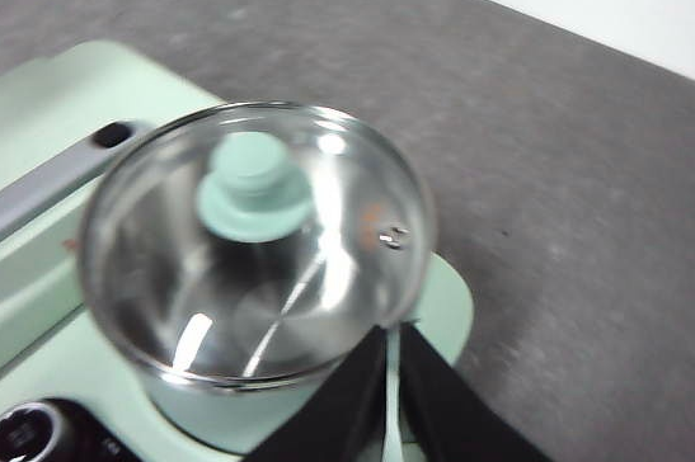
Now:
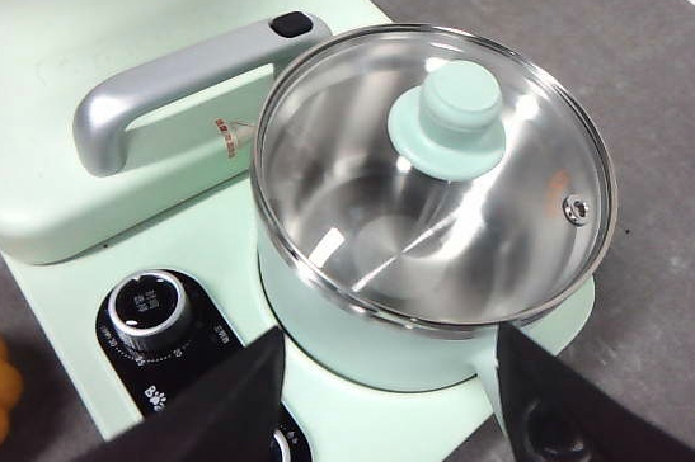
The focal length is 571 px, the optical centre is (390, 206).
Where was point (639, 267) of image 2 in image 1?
[523, 262]
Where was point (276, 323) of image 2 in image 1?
[169, 424]
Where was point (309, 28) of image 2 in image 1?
[127, 136]
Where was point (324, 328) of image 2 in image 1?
[194, 414]
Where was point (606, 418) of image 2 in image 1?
on the gripper
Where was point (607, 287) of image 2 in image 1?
[497, 290]
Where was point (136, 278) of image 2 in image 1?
[8, 416]
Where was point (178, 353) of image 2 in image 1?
out of view
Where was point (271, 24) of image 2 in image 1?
[92, 139]
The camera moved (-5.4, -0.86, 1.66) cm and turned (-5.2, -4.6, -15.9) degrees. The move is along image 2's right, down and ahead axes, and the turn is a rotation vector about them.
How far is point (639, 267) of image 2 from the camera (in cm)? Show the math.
In image 1: (523, 262)
Lens distortion: small
Without the rotation = (523, 262) rotated by (5.2, 4.6, 15.9) degrees = (557, 252)
Parallax in x = 557 - 639 = -82 px
Pixels from centre = 557 - 390 = 167 px
Depth = (focal length * move right - pixels from centre * move ahead) / parallax = (571 * (-5.4) - 167 * 1.66) / (-82) = (-3083.4 - 277.22) / (-82) = -3360.62 / (-82) = 41.0 cm
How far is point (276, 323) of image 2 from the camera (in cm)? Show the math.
In image 1: (169, 424)
Lens distortion: small
Without the rotation = (169, 424) rotated by (5.2, 4.6, 15.9) degrees = (183, 303)
Parallax in x = 183 - 276 = -93 px
Pixels from centre = 183 - 390 = -207 px
Depth = (focal length * move right - pixels from centre * move ahead) / parallax = (571 * (-5.4) - (-207) * 1.66) / (-93) = (-3083.4 - (-343.62)) / (-93) = -2739.78 / (-93) = 29.5 cm
